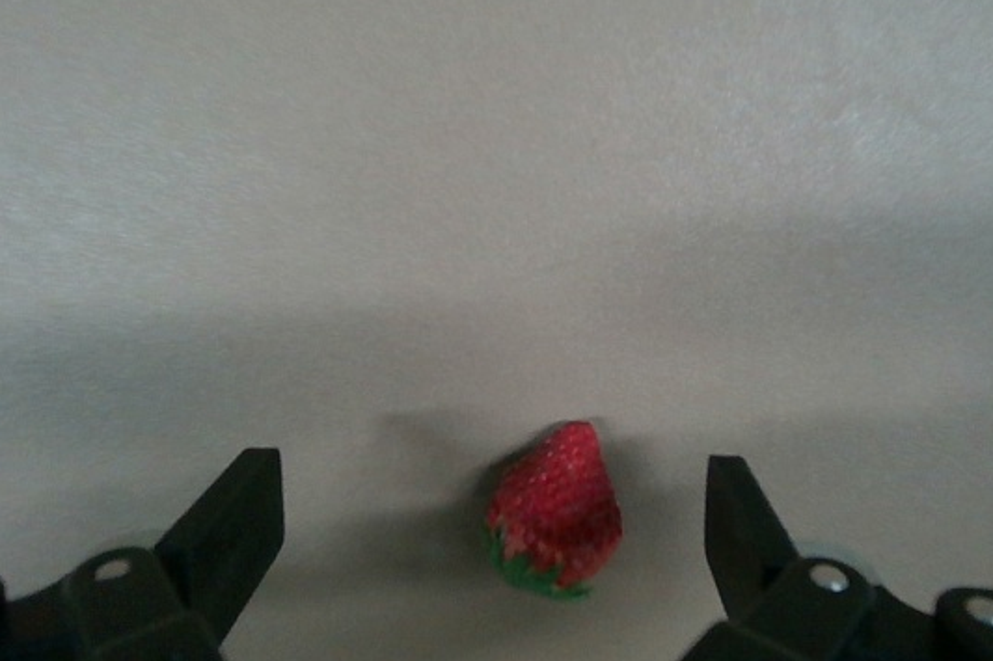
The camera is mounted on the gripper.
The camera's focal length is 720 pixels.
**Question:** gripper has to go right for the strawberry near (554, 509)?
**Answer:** yes

